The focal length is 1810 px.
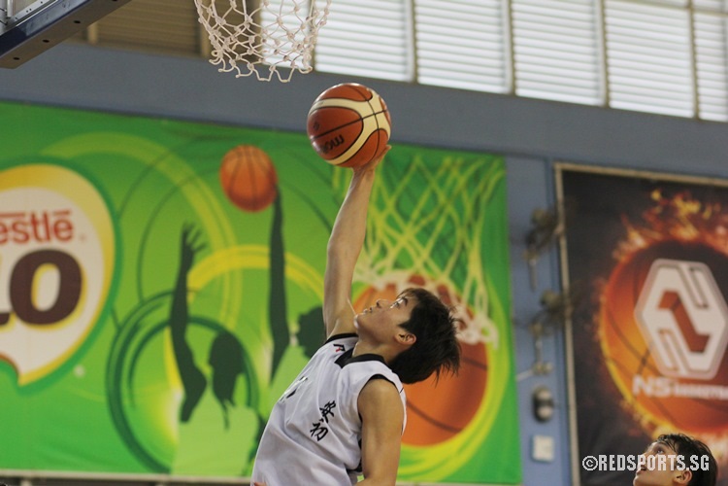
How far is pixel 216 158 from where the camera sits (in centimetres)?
1286

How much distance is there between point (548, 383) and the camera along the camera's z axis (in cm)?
1375

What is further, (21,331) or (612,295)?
(612,295)

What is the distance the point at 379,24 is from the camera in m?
14.0

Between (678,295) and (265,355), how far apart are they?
381 cm

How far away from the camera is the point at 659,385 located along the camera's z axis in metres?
14.1

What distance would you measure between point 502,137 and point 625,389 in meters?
2.18

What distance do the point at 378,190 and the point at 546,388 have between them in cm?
197

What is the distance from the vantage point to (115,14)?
42.2 feet

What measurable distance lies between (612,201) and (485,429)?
2.42 metres

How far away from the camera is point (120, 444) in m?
11.8

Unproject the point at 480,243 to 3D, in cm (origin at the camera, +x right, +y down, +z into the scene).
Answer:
(89, 0, 1377)

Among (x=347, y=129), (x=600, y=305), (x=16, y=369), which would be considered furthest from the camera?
(x=600, y=305)

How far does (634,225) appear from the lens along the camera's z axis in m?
14.6

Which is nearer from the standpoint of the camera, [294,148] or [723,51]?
[294,148]

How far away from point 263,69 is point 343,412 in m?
8.04

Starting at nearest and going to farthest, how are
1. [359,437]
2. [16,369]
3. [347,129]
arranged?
[359,437] → [347,129] → [16,369]

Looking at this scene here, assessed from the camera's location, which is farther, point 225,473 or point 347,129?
point 225,473

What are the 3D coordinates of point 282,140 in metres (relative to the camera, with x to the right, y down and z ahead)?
(-0.59, -0.74, 13.18)

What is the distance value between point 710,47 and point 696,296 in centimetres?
238

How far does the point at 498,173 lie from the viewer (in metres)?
14.0

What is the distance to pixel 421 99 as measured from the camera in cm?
1401

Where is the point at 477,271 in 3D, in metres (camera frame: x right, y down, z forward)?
(0.85, 0.22, 13.67)
